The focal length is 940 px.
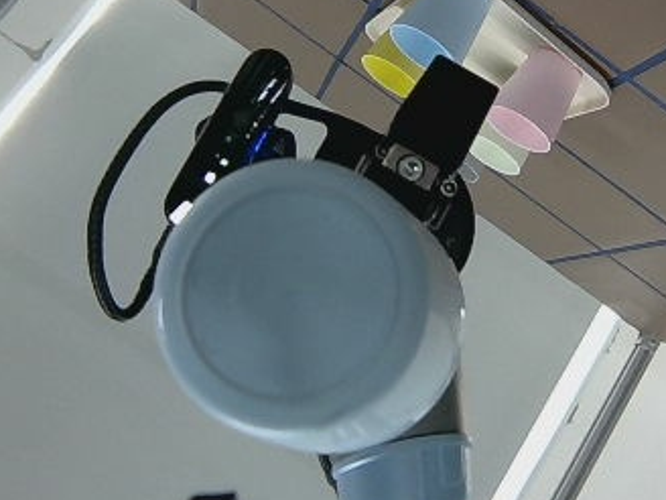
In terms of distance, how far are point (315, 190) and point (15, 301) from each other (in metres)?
2.411

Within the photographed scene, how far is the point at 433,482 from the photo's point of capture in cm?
49.5

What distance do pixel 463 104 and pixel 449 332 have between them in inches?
4.88

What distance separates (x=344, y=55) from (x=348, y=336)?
3.563 ft

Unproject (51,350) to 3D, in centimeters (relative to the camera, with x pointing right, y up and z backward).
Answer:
(-69.8, -24.7, -251.2)

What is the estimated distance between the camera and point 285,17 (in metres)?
1.289

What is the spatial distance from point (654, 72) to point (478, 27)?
0.170 metres

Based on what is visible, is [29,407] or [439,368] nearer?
[439,368]

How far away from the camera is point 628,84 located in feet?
2.871

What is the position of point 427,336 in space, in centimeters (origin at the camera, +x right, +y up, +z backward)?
(2.4, -2.2, -23.8)

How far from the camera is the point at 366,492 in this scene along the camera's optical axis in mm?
498

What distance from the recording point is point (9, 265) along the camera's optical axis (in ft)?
8.254

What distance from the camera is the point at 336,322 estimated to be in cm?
23.5

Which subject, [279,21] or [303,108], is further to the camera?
[279,21]

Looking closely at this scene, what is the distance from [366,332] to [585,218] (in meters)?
1.107

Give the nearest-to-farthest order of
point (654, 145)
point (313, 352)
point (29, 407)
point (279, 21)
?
1. point (313, 352)
2. point (654, 145)
3. point (279, 21)
4. point (29, 407)

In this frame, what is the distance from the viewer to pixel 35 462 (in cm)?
249.5

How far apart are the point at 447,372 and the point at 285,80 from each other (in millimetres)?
211

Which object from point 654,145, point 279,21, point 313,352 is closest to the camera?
point 313,352

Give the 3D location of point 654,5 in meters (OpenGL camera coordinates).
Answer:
(0.261, 0.199, -0.733)

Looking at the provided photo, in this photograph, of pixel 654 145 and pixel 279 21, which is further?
pixel 279 21

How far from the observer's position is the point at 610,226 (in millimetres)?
1250

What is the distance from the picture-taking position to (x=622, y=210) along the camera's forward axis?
1.172 meters
